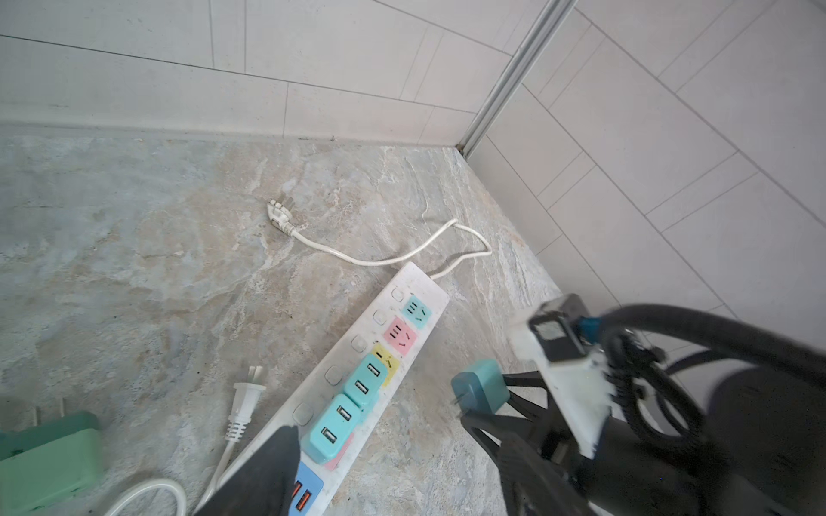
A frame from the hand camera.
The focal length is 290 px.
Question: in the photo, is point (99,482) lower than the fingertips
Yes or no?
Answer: yes

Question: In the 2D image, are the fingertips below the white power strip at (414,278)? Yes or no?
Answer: yes

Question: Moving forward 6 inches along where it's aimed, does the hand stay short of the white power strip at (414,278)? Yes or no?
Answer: yes

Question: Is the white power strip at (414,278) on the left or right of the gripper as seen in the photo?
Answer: right

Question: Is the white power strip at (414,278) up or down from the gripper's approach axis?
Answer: down

